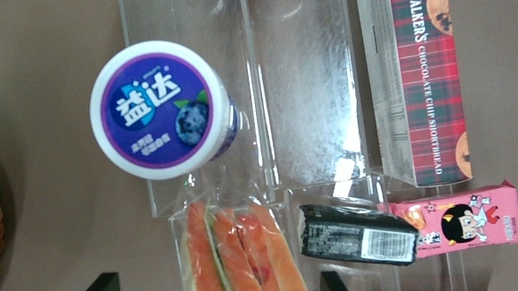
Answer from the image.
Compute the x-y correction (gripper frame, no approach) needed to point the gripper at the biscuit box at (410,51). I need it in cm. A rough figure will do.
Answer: right 13 cm / up 12 cm
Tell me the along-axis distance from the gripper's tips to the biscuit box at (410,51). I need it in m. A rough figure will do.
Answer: 0.10 m
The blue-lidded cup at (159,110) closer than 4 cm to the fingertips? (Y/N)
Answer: N
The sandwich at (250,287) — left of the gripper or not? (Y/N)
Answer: N
